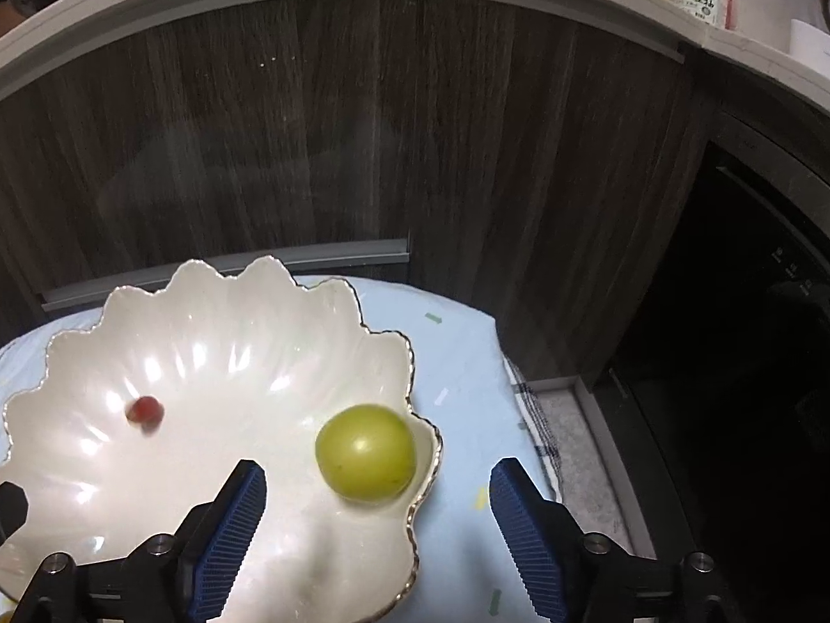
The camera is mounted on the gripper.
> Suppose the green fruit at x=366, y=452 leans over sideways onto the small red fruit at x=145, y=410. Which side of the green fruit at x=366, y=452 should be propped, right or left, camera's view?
left
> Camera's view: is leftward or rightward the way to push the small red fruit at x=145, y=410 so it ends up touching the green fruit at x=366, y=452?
rightward
